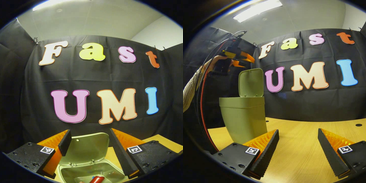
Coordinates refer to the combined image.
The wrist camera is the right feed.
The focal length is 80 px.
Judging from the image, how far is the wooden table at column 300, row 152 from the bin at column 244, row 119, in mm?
About 292 mm apart.
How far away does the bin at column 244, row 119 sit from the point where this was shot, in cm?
Looks like 30.8 cm.
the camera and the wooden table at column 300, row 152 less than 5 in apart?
No.
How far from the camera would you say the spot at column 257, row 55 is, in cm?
Around 135.2 cm.
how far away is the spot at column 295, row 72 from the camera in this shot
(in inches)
It's 32.5 in away.
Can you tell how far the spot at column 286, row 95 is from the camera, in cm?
Close to 88.8 cm.
